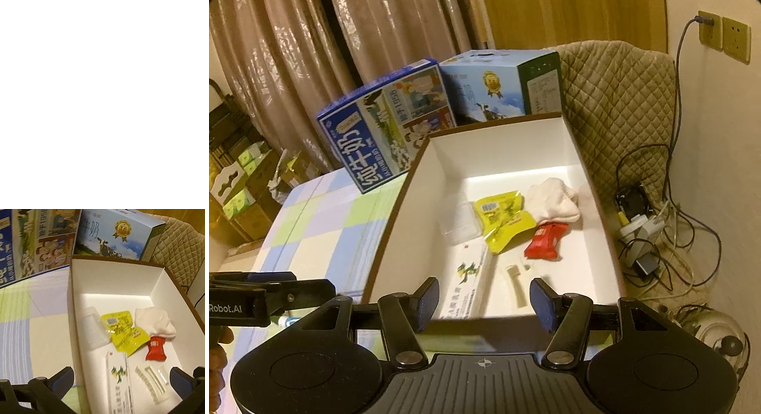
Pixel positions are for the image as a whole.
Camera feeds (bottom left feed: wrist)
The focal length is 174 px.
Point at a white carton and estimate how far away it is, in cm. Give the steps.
Location: (121, 389)
Edges: (106, 384), (130, 382)
Span in the image = sqrt((130 - 106)^2 + (384 - 382)^2) = 24 px
Physical span: about 4.3 cm
Distance from the camera = focal length * physical span / span in the image = 174 * 4.3 / 24 = 31.2 cm
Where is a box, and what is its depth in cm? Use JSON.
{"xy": [192, 310], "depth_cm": 35.9}
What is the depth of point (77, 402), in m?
0.28
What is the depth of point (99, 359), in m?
0.35
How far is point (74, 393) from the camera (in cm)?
29.4
